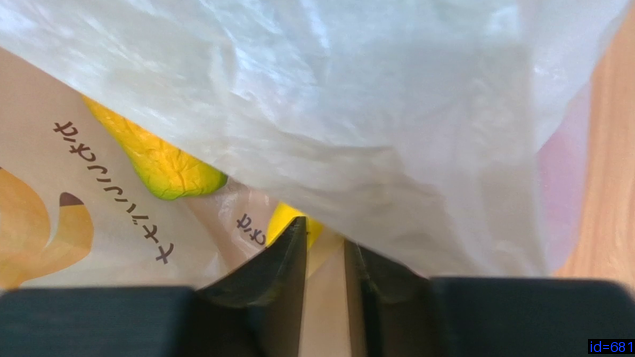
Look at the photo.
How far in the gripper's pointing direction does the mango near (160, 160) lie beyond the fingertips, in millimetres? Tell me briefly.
Close to 28 mm.
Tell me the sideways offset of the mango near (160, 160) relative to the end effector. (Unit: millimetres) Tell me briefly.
From here, 76 mm left.
